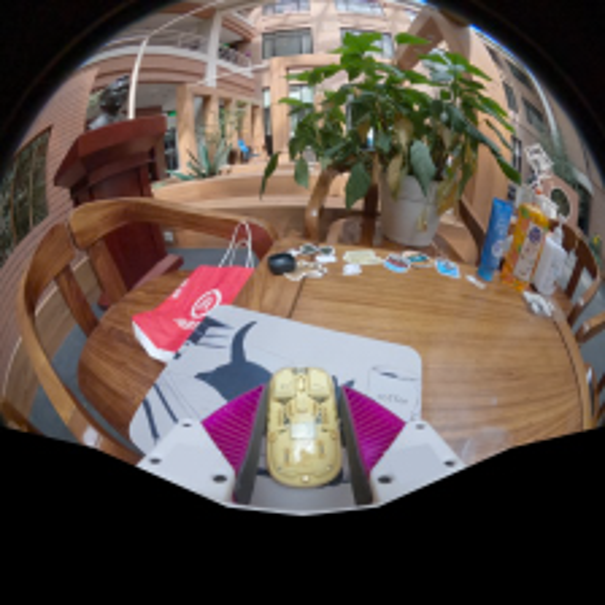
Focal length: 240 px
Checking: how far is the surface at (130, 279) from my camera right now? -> 112 cm
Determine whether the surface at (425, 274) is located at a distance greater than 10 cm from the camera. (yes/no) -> Yes
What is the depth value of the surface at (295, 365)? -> 23 cm
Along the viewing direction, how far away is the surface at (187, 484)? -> 5 cm
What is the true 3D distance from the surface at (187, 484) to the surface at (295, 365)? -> 18 cm
